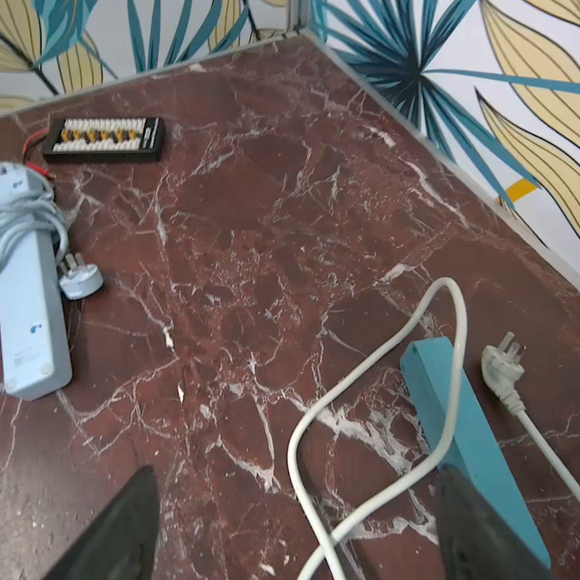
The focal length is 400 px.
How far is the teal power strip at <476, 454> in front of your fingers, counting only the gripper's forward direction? ~13.9 centimeters.
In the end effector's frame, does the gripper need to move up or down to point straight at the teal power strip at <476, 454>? Down.
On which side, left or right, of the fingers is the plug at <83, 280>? Left.
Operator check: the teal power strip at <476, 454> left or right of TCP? Right.
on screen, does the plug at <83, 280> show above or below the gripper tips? Above.
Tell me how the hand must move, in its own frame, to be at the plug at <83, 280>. 20.5 centimeters left, 10.4 centimeters down and 27.1 centimeters forward.
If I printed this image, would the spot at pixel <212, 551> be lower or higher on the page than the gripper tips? Lower.
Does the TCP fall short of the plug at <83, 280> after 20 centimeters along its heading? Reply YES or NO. YES.
